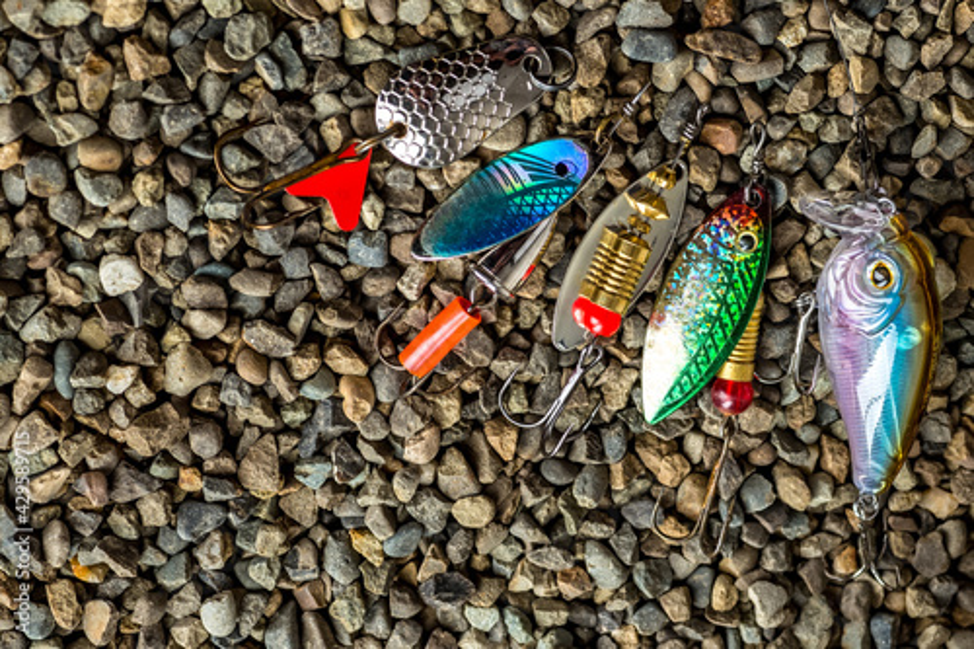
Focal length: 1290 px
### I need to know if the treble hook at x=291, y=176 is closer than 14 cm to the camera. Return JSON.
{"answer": false}

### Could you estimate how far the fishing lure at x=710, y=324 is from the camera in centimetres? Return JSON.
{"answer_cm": 22.0}

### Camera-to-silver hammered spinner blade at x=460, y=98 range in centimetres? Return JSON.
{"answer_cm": 21.5}

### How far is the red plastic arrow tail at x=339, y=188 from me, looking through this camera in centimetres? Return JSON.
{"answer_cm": 21.7}

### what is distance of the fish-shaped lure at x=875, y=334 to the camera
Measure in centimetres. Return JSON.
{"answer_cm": 21.5}

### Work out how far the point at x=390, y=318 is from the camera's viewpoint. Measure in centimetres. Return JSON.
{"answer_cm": 22.4}

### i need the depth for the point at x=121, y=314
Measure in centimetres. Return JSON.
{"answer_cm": 22.1}

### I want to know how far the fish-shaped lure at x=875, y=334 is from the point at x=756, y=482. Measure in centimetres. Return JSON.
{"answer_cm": 3.6}

